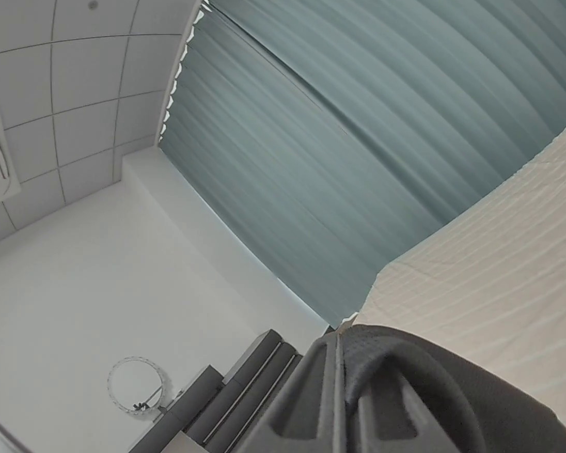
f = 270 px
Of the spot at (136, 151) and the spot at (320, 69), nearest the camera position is the spot at (320, 69).
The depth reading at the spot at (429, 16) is 1.05 m.
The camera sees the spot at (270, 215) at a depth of 2.50 m.
